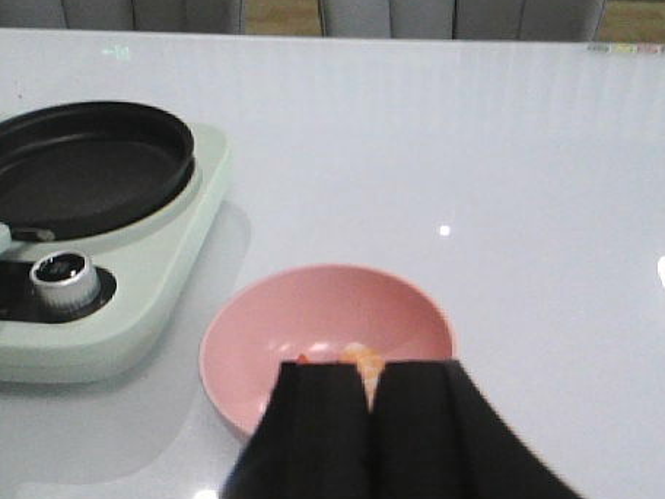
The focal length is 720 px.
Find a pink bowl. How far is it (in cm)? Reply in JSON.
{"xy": [311, 311], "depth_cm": 41.6}
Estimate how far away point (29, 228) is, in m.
0.427
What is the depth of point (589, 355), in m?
0.438
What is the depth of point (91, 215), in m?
0.433
